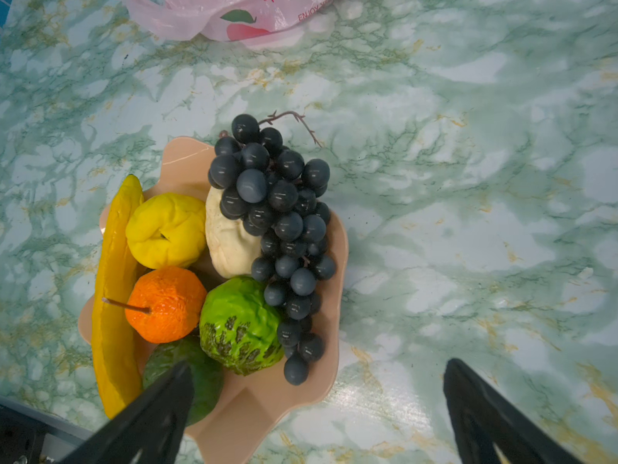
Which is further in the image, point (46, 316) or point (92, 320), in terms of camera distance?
point (46, 316)

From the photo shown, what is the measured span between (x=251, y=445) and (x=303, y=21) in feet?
1.294

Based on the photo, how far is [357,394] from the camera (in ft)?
0.764

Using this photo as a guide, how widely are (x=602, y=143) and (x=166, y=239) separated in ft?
1.215

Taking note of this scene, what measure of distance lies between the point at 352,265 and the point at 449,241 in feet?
0.287

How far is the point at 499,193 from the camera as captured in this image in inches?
8.71

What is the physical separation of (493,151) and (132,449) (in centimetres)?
28.8

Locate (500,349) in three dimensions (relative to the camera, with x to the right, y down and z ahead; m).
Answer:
(0.154, 0.089, 0.207)

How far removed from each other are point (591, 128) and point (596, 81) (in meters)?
0.040

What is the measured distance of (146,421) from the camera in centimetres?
7.1

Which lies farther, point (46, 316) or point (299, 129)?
point (46, 316)

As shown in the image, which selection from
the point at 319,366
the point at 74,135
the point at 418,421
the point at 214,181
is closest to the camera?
the point at 214,181

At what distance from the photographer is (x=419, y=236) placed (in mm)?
235

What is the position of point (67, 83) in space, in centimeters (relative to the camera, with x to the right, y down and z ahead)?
(-37.5, -21.7, 40.9)

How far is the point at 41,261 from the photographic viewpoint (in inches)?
14.52

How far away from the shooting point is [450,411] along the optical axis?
0.293 feet

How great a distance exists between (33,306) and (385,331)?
457 millimetres

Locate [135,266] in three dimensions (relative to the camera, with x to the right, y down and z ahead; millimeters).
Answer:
(-160, 30, 245)

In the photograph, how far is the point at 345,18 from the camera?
0.287 metres

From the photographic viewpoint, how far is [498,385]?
0.204m

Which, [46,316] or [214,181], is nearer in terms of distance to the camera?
[214,181]

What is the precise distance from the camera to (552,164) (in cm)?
21.3

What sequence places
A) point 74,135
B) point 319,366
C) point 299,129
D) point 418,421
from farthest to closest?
point 74,135, point 299,129, point 418,421, point 319,366
